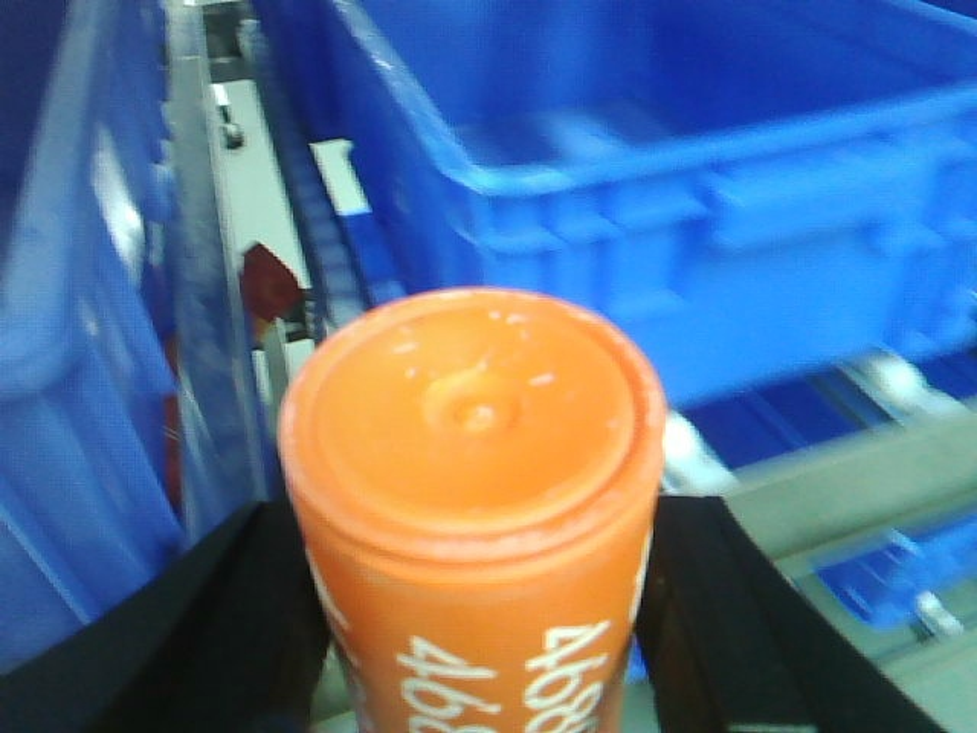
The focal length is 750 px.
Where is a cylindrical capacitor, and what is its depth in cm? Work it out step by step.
Pixel: (475, 443)
Edge pixels: (295, 510), (655, 510)
Size in the image = 655 - 295 = 360 px
Real size ≈ 4.1 cm
Depth = focal length · real size / size in the image = 750 · 4.1 / 360 = 8.5 cm
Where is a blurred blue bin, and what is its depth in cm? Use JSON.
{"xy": [687, 170], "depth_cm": 32.7}
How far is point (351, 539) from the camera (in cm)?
7.9
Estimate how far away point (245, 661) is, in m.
0.082
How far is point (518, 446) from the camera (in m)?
0.085
